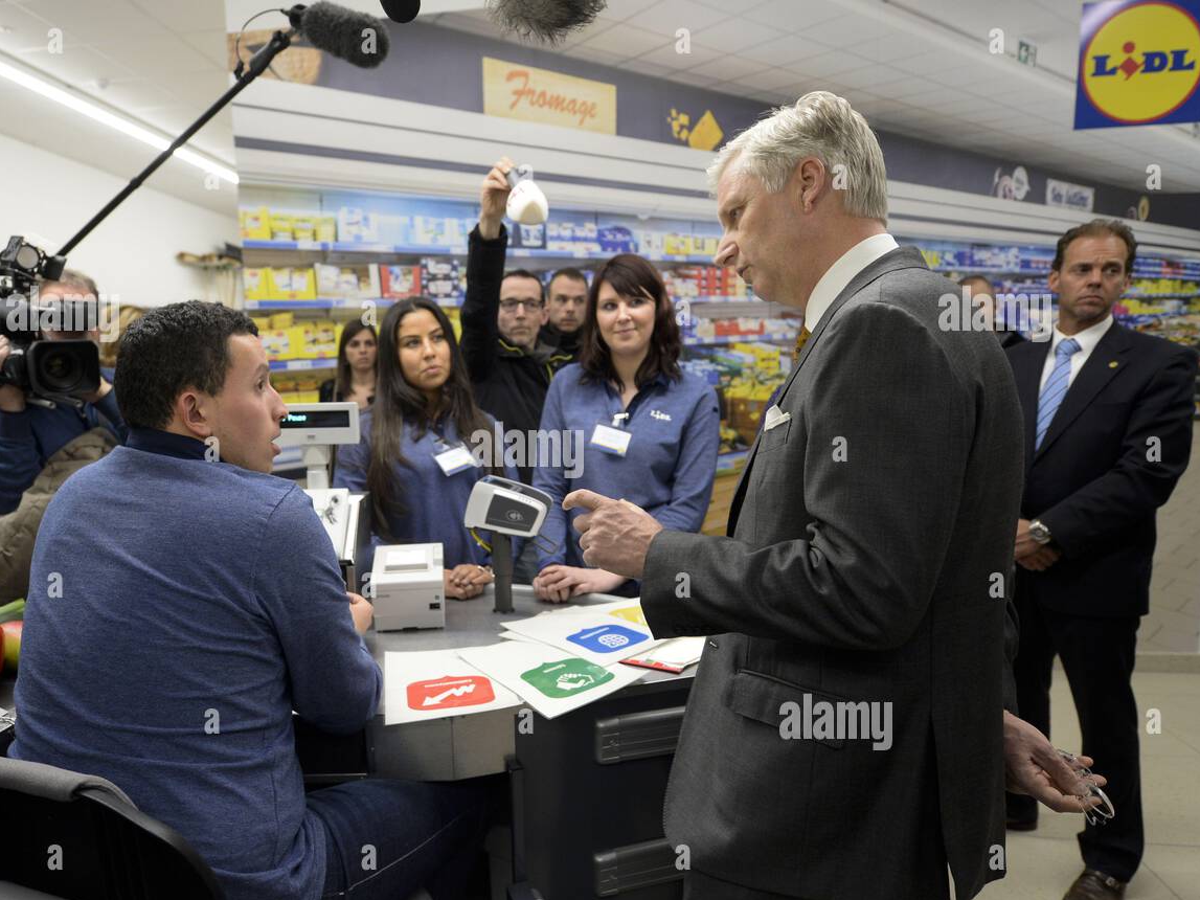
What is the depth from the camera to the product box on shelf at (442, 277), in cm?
460.9
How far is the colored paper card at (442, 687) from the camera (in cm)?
168.3
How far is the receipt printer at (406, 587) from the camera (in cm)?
200.0
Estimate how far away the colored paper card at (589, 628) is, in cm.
197.7
